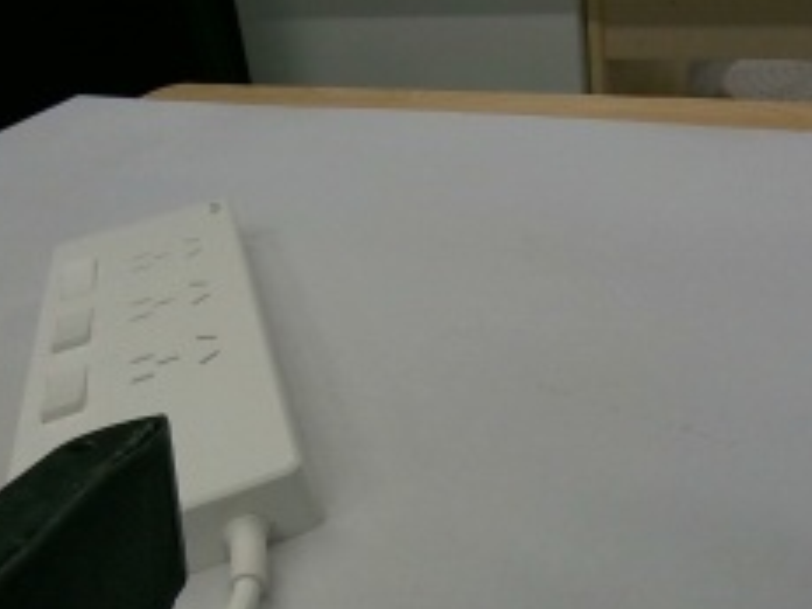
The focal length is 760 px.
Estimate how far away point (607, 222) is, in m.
0.35
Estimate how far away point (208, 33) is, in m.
1.54
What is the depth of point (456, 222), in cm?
37.0
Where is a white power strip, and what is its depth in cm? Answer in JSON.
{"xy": [152, 344], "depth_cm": 27.4}
